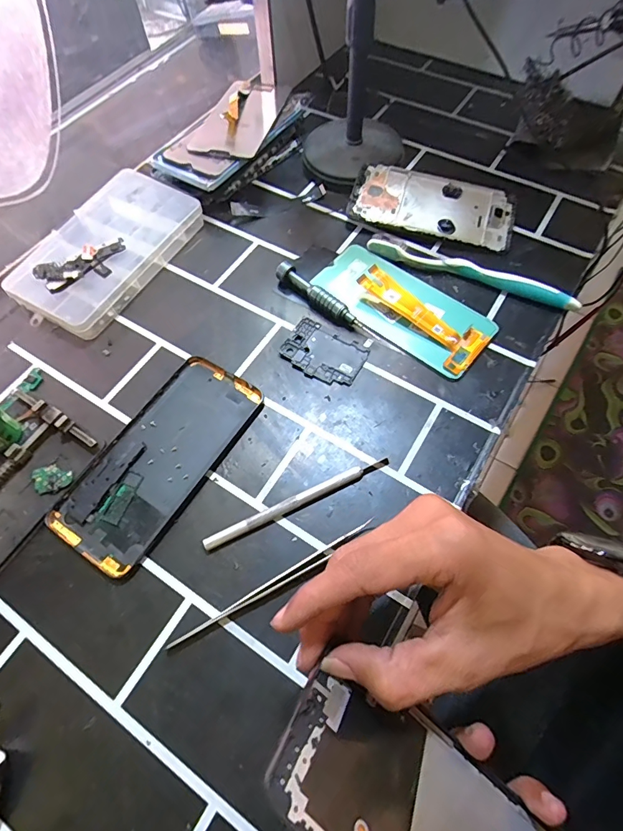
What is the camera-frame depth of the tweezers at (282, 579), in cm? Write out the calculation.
Opposite edges: (166, 651), (368, 529)
Real size parallel to the image plane ≈ 15.1 cm
Apparent size = √((368 - 166)² + (651 - 529)²) = 236 px
Focal length ≈ 430 px
Depth = focal length × real size / apparent size = 430 × 15.1 / 236 = 27.5 cm
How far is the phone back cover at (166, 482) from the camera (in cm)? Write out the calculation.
Opposite edges: (232, 374), (82, 558)
Real size parallel to the image plane ≈ 17.4 cm
Apparent size = √((232 - 82)² + (558 - 374)²) = 237 px
Depth = focal length × real size / apparent size = 430 × 17.4 / 237 = 31.6 cm
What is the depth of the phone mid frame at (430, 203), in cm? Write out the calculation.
Opposite edges: (352, 188), (513, 225)
Real size parallel to the image plane ≈ 15.8 cm
Apparent size = √((513 - 352)² + (225 - 188)²) = 165 px
Depth = focal length × real size / apparent size = 430 × 15.8 / 165 = 41.2 cm
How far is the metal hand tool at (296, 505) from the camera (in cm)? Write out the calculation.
Opposite edges: (203, 547), (388, 459)
Real size parallel to the image plane ≈ 14.2 cm
Apparent size = √((388 - 203)² + (547 - 459)²) = 205 px
Depth = focal length × real size / apparent size = 430 × 14.2 / 205 = 29.8 cm
